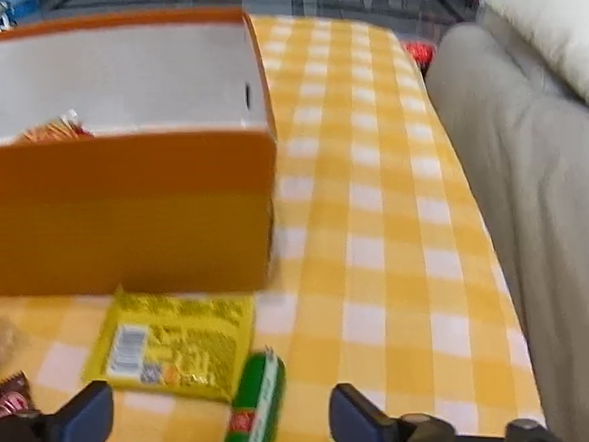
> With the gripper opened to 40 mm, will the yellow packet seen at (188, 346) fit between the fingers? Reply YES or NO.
NO
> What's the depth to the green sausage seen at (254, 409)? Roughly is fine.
235 mm
